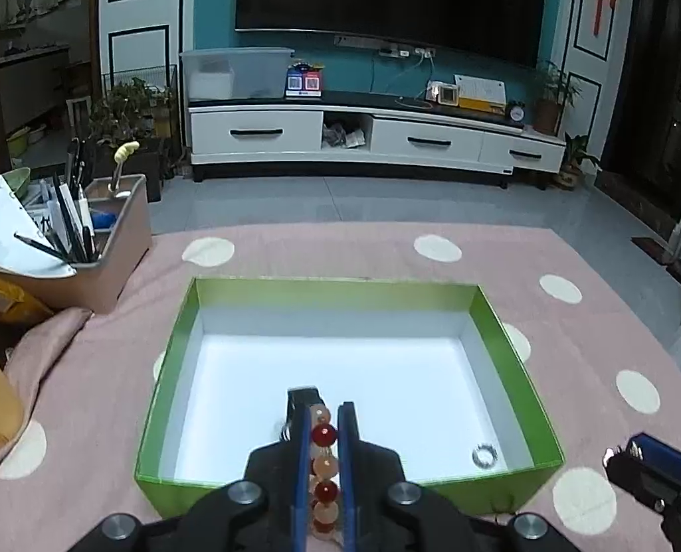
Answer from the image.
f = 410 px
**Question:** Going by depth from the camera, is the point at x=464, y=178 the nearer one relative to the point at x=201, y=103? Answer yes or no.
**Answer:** No

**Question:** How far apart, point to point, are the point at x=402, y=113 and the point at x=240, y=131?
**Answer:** Around 2.5ft

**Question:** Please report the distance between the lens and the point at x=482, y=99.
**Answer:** Around 6.9ft

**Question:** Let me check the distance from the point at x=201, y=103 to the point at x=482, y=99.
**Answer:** Around 5.0ft

